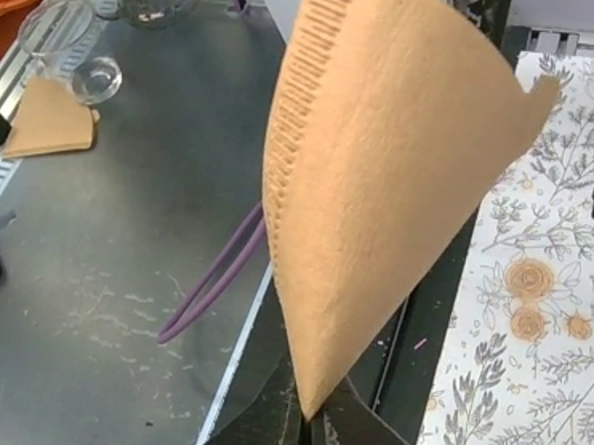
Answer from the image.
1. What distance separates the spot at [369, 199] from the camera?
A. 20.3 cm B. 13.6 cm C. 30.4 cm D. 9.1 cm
D
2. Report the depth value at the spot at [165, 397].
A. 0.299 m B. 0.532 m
B
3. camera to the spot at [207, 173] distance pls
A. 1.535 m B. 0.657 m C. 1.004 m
B
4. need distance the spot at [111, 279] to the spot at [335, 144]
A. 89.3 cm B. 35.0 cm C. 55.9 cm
C
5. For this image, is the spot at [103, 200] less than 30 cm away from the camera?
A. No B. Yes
A
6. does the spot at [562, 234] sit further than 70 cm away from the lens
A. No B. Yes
A
